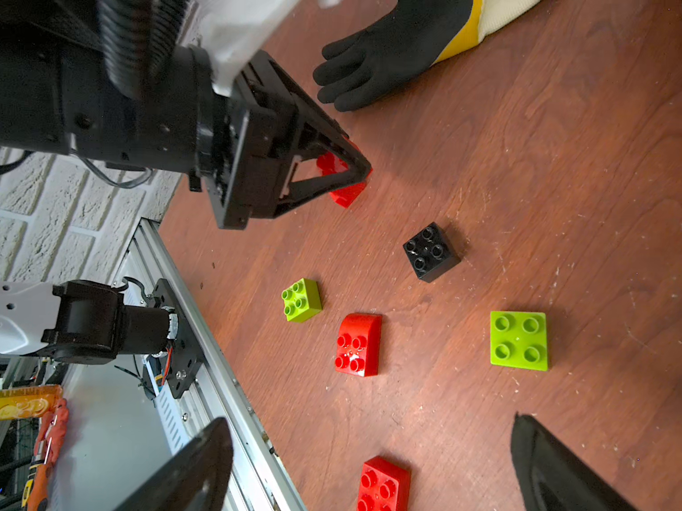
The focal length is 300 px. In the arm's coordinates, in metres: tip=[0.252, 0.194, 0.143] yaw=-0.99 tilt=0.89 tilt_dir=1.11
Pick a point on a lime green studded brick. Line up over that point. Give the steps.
Lime green studded brick: pixel (519, 330)
Going straight down, the gripper lands at: (481, 391)
Gap right in the picture ≈ 0.030 m
Gap up in the picture ≈ 0.037 m
Picture right, in the arm's axes = (cos(yaw), sin(yaw)) = (cos(-0.99), sin(-0.99)) = (0.549, -0.836)
Picture up, in the arm's axes = (-sin(yaw), cos(yaw)) = (0.836, 0.549)
Move = gap right × picture right + gap up × picture up = 0.030 × (0.549, -0.836) + 0.037 × (0.836, 0.549) = (0.047, -0.005) m
New position = tip + move = (0.252, 0.194) + (0.047, -0.005) = (0.299, 0.189) m
Distance to move = √(0.047² + (-0.005)²) = 0.047 m
Already lined up (within 0.02 m)? 0.047 ≥ 0.02, so no
